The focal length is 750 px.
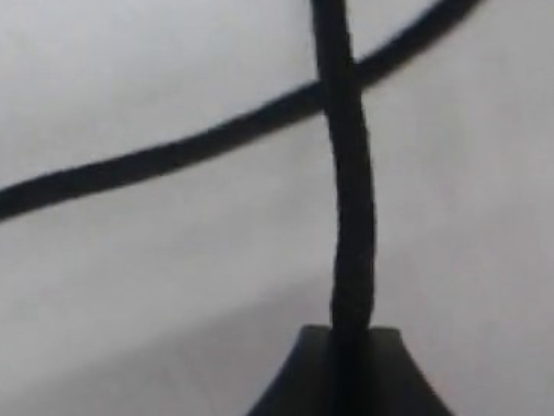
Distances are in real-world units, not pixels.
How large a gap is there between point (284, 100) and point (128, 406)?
79mm

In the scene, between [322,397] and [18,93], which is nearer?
[322,397]

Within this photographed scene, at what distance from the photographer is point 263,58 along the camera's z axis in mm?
163

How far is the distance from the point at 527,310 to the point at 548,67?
2.35 inches

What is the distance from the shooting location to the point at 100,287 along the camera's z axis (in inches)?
6.71

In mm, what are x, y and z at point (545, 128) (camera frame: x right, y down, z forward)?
(63, -19, 173)

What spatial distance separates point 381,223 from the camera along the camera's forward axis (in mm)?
174

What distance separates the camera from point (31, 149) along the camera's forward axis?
0.164 metres

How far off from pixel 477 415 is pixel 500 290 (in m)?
0.033

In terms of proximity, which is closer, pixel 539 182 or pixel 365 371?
pixel 365 371

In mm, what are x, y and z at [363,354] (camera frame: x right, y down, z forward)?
(12, 21, 105)

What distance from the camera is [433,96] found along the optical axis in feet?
0.554

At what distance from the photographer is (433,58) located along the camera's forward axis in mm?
167

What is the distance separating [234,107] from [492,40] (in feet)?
0.199

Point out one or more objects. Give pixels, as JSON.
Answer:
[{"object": "strand", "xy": [345, 164]}]

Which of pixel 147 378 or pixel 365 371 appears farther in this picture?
pixel 147 378

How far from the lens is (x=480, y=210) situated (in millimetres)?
176

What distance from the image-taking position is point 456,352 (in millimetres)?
184
